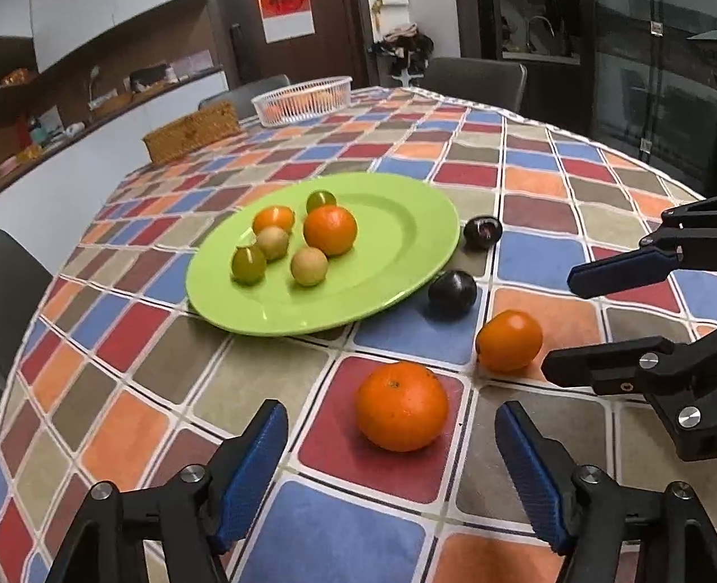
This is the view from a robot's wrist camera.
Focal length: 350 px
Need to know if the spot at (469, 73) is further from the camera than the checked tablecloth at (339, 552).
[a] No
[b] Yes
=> b
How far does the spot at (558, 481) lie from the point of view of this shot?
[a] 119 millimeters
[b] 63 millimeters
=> b
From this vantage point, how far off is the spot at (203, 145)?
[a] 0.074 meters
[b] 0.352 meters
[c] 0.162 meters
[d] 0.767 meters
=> d
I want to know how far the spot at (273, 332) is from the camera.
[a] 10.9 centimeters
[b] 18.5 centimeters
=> b
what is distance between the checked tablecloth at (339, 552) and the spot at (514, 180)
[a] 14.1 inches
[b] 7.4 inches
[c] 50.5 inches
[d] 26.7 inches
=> a
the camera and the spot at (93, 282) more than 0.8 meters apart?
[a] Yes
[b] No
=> b
